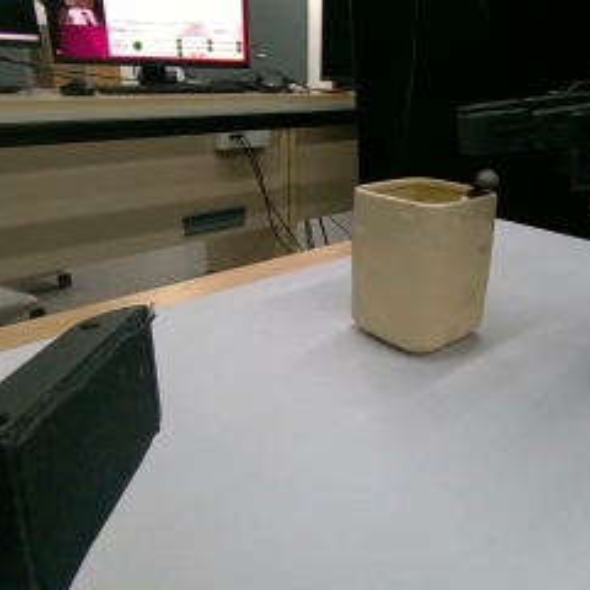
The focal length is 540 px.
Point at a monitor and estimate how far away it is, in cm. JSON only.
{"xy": [165, 33], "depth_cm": 165.0}
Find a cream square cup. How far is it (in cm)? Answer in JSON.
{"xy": [424, 227], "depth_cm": 33.8}
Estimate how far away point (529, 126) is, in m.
0.314
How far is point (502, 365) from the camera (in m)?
0.370
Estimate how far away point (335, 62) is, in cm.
198.3
